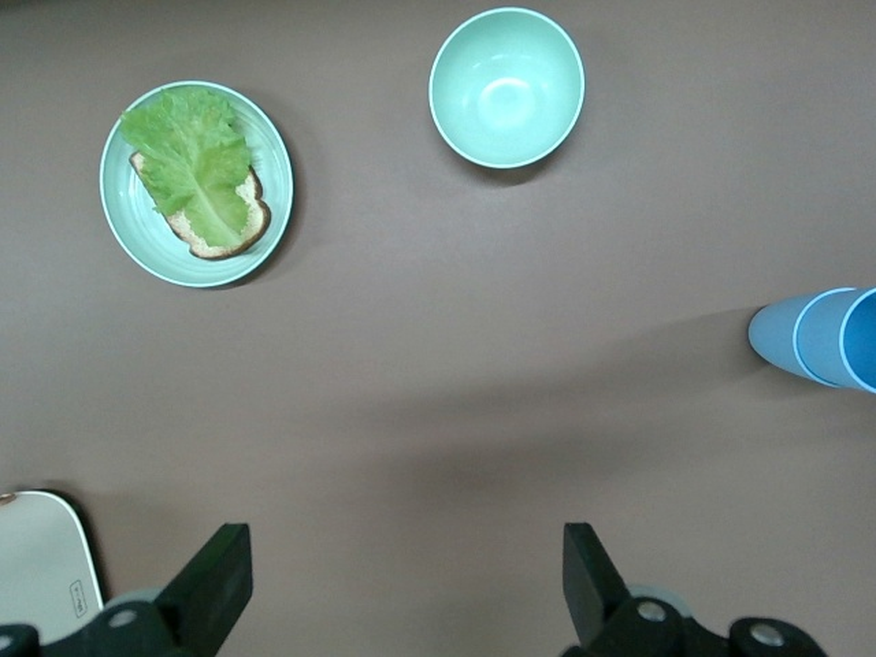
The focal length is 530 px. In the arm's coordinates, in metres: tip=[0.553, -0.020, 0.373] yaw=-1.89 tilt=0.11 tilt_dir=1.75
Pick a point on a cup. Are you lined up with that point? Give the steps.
Cup: at (838, 329)
Going straight down, the gripper lands at: (467, 342)
Offset right in the image ≈ 0.272 m
Offset up in the image ≈ 0.032 m
Image right, in the arm's axes = (cos(yaw), sin(yaw)) = (cos(-1.89), sin(-1.89)) = (-0.314, -0.949)
Image up, in the arm's axes = (-sin(yaw), cos(yaw)) = (0.949, -0.314)
Move = offset right × image right + offset up × image up = 0.272 × (-0.314, -0.949) + 0.032 × (0.949, -0.314) = (-0.055, -0.268) m
Target = tip + move = (0.553, -0.020) + (-0.055, -0.268) = (0.498, -0.288) m
Distance to move = √((-0.055)² + (-0.268)²) = 0.274 m
Lined up (within 0.02 m)? 0.274 ≥ 0.02, so no
